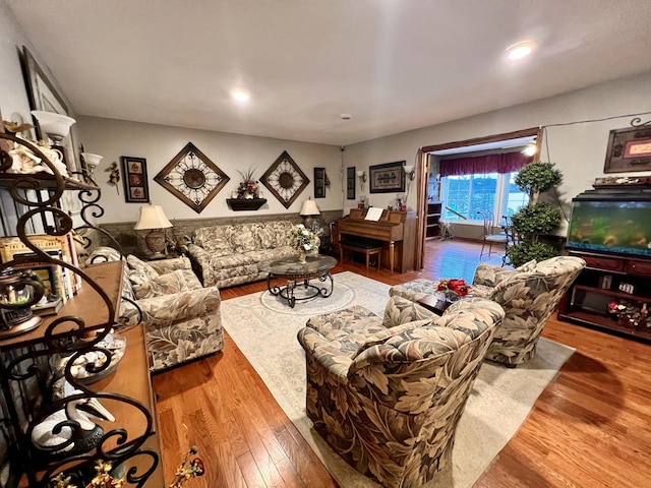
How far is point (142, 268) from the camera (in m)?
2.740
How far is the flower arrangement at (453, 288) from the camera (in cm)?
233.4
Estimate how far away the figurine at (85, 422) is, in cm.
90.2
